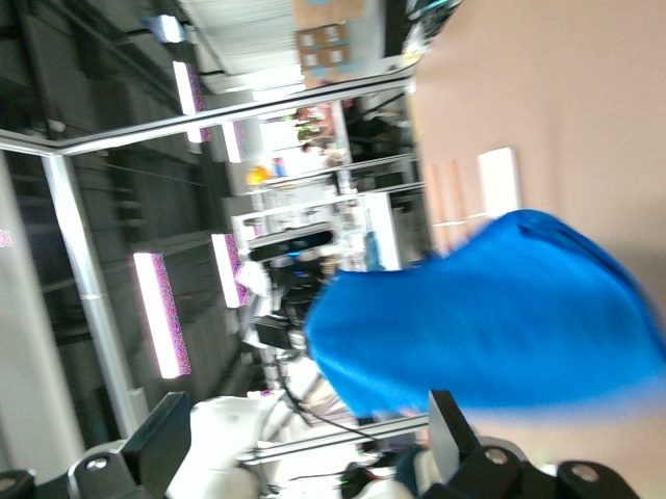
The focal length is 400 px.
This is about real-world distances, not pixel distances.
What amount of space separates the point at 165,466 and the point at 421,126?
47.92 inches

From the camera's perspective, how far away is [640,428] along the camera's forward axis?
1.618 feet

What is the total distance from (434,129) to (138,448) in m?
1.11

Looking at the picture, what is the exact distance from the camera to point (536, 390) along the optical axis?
0.840 ft

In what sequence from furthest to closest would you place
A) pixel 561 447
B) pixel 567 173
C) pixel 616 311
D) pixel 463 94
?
pixel 463 94 > pixel 561 447 > pixel 567 173 > pixel 616 311

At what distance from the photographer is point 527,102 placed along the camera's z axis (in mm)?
630

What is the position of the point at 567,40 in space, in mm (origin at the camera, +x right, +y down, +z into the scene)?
(302, -275, 518)

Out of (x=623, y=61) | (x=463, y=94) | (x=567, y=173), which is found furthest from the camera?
(x=463, y=94)

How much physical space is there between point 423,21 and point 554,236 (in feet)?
2.68

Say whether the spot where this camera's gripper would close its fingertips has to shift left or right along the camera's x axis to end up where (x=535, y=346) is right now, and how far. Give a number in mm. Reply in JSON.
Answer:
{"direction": "right", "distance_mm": 141}

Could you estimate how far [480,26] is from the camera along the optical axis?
74.4 centimetres

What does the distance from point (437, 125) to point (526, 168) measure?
0.46 metres

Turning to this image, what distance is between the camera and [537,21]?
22.56 inches

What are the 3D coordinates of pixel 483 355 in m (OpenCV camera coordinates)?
(0.098, 0.069, 0.266)

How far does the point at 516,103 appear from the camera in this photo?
0.66m

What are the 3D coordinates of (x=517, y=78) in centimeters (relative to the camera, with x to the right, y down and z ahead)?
(29.5, -28.0, 64.7)

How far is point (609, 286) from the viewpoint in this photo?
0.26 metres

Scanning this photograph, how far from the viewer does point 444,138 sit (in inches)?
40.61

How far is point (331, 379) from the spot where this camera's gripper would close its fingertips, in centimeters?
13.6

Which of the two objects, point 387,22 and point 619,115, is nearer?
point 619,115

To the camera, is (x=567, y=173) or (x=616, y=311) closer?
(x=616, y=311)

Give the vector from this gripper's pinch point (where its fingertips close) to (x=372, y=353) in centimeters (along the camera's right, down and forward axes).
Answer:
(3.6, 1.3, 12.1)

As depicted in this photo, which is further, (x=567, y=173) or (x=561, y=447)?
(x=561, y=447)

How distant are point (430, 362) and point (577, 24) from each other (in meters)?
0.48

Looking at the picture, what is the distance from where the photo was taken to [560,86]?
54.6 cm

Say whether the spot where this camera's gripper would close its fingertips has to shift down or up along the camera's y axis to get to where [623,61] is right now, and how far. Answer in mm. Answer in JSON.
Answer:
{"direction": "up", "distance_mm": 267}

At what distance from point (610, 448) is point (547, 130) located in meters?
0.46
